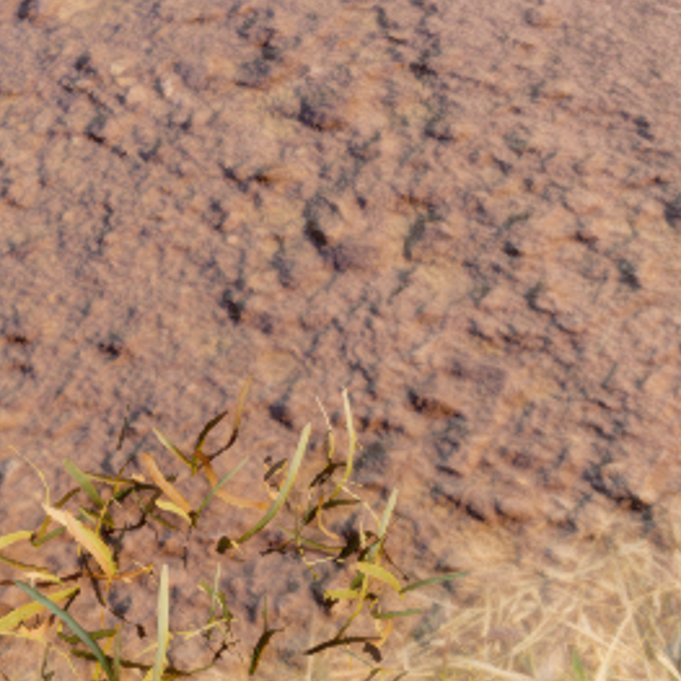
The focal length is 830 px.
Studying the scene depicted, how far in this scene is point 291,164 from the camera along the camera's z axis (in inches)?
148

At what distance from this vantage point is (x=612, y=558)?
220 centimetres

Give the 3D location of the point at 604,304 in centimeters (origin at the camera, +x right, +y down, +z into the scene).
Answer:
(95, -12, 294)

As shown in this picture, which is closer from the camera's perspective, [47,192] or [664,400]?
[664,400]

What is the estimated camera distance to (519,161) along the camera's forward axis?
3553mm

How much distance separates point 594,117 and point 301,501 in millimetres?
2184

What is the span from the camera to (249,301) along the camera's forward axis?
3.23 meters

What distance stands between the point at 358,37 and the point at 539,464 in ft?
8.59

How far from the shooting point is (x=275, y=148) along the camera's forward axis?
384 centimetres

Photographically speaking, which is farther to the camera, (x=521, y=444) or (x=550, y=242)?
(x=550, y=242)

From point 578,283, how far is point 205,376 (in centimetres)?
137

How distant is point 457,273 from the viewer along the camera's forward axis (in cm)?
317

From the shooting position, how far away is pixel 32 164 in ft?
13.0

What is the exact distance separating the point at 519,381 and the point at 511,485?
0.43m

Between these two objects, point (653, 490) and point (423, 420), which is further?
point (423, 420)

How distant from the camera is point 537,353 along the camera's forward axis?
2.83 m

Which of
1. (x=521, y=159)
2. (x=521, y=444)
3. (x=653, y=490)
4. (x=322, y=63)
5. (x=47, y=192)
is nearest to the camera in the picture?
(x=653, y=490)

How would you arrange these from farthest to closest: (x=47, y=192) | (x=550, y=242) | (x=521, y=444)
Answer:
(x=47, y=192)
(x=550, y=242)
(x=521, y=444)

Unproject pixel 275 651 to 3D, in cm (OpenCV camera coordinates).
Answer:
(-17, 84, 215)

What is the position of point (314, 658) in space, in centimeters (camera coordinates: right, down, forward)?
(-7, 85, 212)

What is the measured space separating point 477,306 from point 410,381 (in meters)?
0.41

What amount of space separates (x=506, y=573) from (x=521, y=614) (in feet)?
0.46

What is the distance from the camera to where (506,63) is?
405cm
